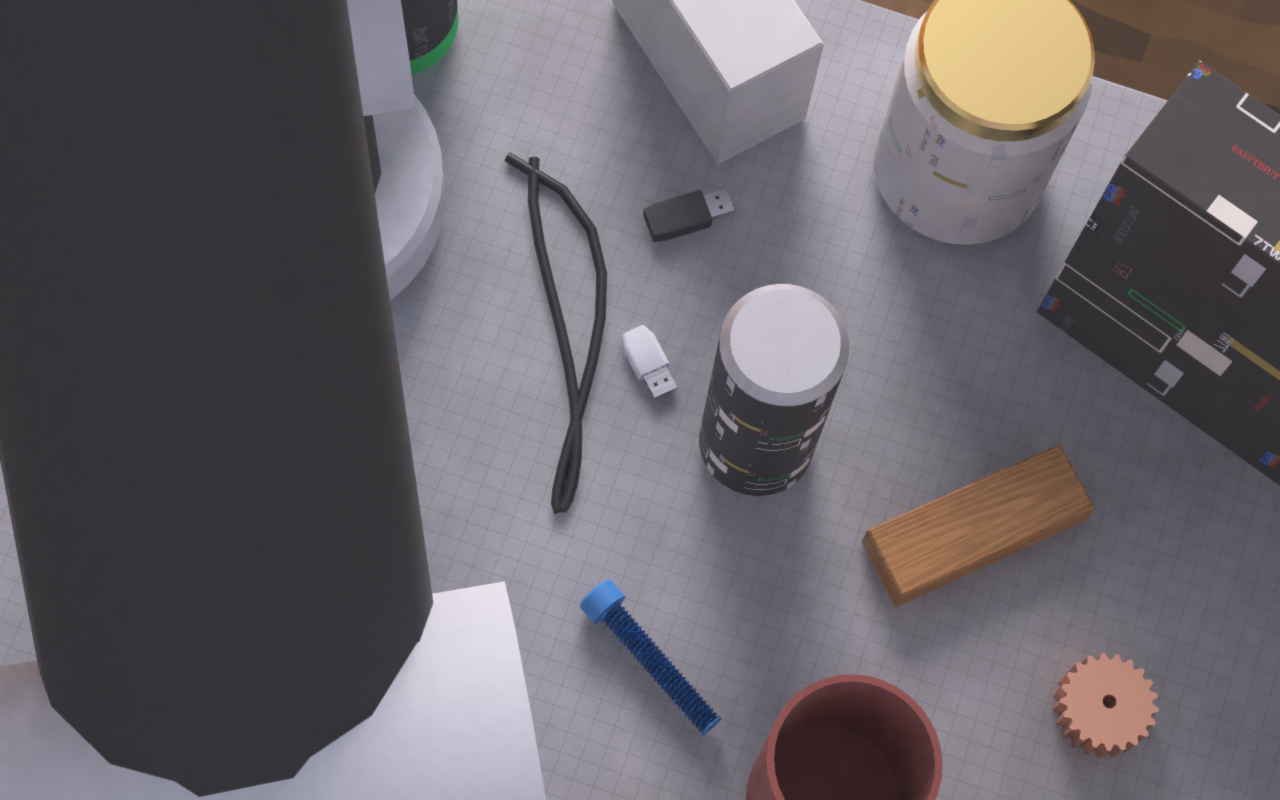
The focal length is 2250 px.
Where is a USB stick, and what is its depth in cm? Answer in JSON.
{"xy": [686, 214], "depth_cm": 106.6}
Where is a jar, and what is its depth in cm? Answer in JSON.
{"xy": [982, 114], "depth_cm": 96.2}
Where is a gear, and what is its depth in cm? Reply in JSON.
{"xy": [1118, 699], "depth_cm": 98.8}
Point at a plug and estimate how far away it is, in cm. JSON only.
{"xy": [648, 361], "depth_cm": 104.2}
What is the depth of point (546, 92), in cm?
109.4
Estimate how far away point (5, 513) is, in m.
1.014
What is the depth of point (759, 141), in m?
1.087
